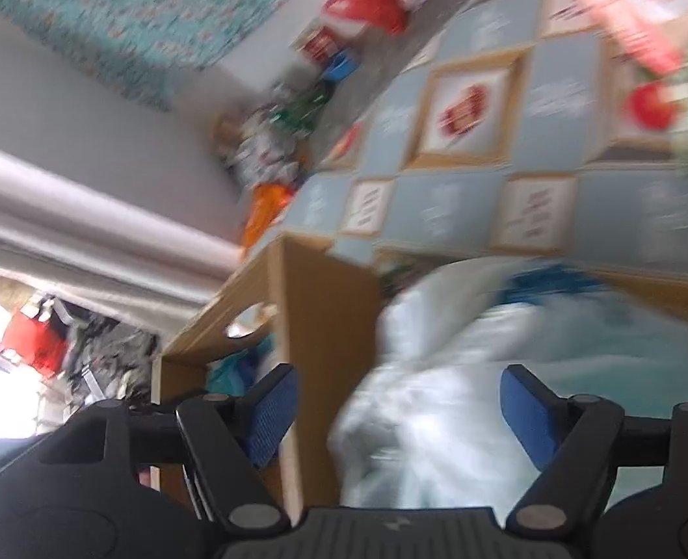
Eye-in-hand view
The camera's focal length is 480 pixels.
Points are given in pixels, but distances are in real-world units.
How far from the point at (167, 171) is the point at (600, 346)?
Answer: 1.88 metres
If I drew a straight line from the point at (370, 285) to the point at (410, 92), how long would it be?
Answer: 0.23 metres
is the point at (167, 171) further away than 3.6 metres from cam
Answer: nope
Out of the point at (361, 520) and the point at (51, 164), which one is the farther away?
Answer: the point at (51, 164)
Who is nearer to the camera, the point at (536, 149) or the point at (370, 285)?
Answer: the point at (536, 149)
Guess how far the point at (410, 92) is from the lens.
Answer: 0.52 metres
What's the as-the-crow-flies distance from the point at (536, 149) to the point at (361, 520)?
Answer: 0.37 metres
